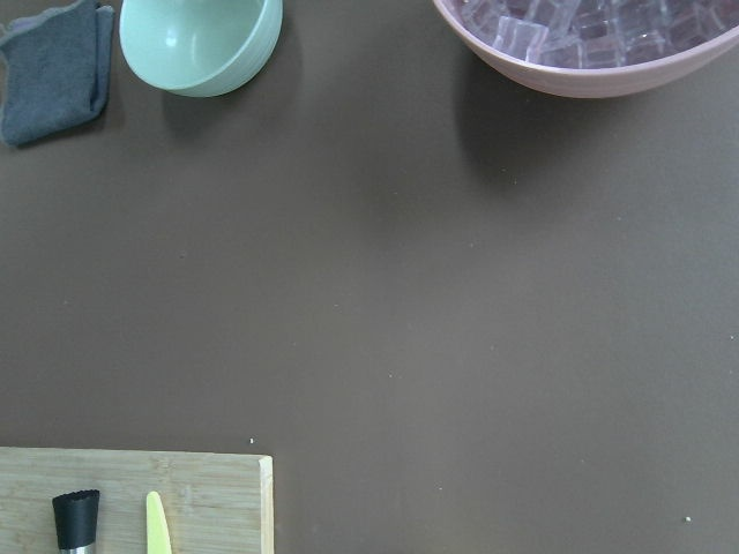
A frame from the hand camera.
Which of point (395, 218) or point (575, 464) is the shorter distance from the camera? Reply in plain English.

Point (575, 464), by the look of it.

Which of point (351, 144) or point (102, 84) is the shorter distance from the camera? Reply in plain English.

Point (351, 144), by the look of it.

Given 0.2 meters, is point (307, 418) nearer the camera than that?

no

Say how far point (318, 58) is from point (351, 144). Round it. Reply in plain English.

My estimate is 0.08 meters.

